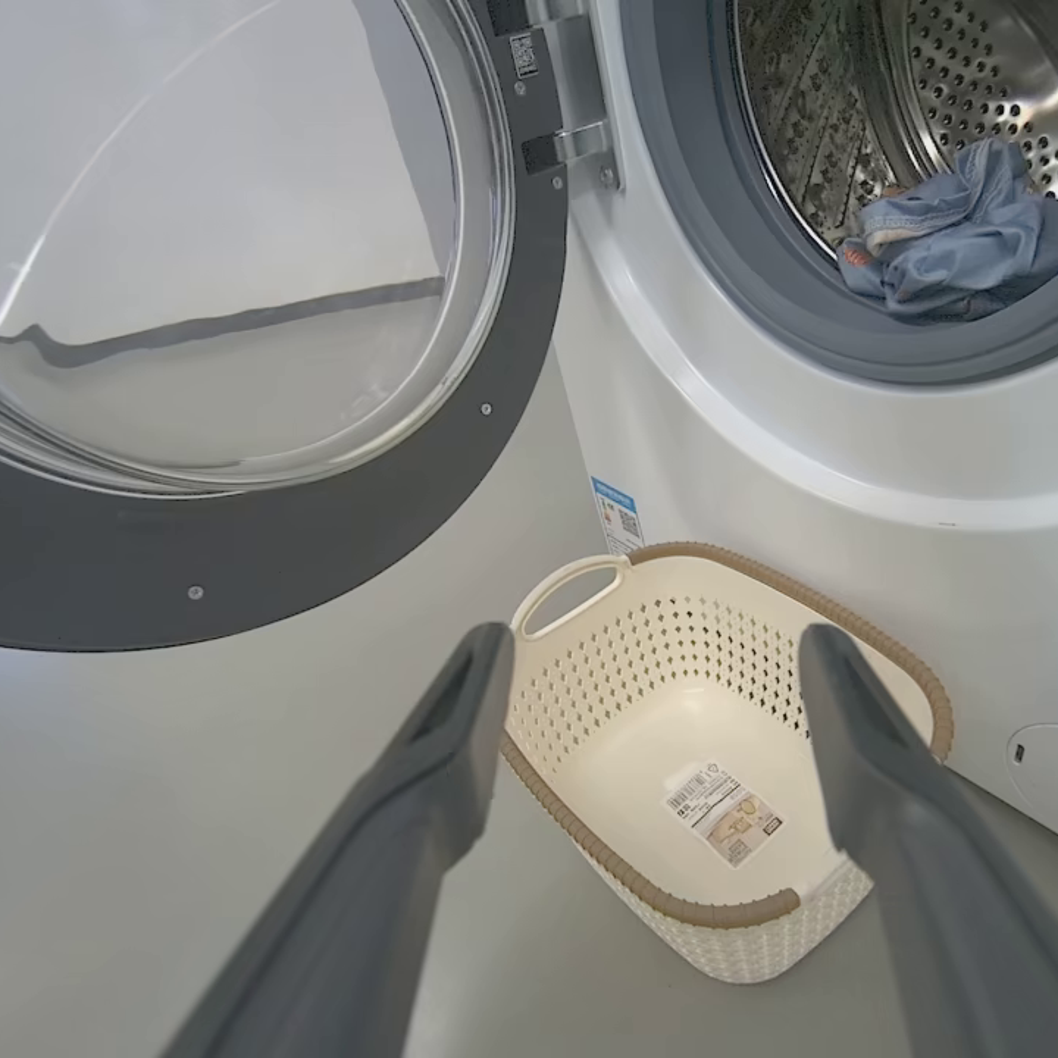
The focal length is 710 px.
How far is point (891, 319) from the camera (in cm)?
40.5
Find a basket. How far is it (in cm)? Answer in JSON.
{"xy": [656, 736], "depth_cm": 58.0}
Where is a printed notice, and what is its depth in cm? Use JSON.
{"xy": [714, 805], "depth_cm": 51.8}
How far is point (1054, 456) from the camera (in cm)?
33.6
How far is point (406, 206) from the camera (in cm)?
43.2
